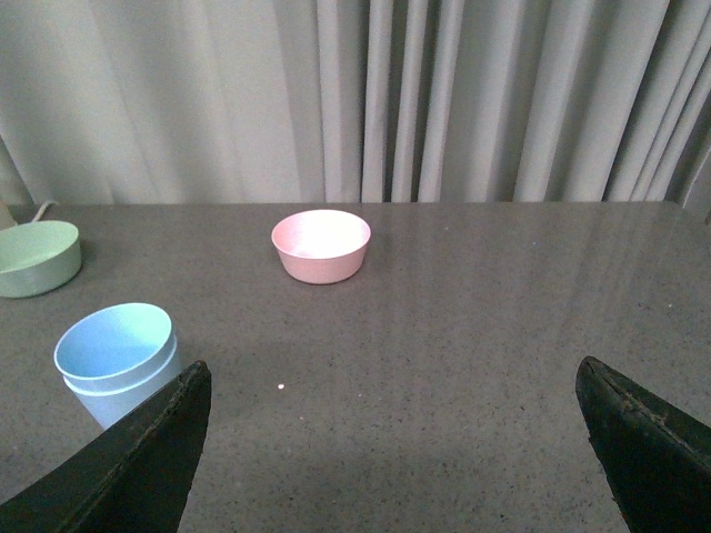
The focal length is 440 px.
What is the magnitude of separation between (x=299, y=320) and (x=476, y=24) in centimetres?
44.6

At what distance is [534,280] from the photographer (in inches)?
20.97

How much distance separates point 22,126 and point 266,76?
1.275ft

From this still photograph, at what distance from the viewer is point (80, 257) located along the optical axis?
55.7 centimetres

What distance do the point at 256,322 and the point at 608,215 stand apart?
55.5cm

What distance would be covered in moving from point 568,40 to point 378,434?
21.79 inches

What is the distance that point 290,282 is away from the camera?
0.530 m

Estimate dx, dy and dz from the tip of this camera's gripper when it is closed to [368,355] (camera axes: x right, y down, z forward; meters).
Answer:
(0.004, 0.058, 0.324)

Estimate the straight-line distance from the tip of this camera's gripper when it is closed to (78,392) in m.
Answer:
0.277

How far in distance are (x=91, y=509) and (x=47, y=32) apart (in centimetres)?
72.8

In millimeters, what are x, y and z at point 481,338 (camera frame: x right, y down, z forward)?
(127, 67, 445)

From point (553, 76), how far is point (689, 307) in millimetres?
347

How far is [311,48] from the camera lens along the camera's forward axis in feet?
1.914

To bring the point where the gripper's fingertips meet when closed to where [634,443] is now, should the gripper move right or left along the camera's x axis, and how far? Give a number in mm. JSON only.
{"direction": "right", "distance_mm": 44}

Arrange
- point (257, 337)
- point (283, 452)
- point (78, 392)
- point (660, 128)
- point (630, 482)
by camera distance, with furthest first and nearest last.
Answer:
point (660, 128), point (257, 337), point (283, 452), point (78, 392), point (630, 482)

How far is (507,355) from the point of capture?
42.4 cm

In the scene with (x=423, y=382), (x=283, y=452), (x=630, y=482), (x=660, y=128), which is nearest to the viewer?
(x=630, y=482)

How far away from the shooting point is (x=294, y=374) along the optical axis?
0.405 m

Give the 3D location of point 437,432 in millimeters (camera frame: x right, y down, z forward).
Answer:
(65, 129, 352)

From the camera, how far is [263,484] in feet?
1.038

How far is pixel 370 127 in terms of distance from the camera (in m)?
0.643

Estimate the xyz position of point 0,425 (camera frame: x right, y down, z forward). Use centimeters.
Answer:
(-29.2, 12.7, 36.0)

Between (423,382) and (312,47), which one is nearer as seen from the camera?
(423,382)

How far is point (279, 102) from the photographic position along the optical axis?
61.7 cm

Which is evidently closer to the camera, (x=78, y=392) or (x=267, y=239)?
(x=78, y=392)

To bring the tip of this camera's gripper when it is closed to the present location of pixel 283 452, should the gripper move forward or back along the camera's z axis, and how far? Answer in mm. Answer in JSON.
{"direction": "forward", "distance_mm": 238}

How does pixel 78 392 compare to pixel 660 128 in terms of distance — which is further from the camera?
pixel 660 128
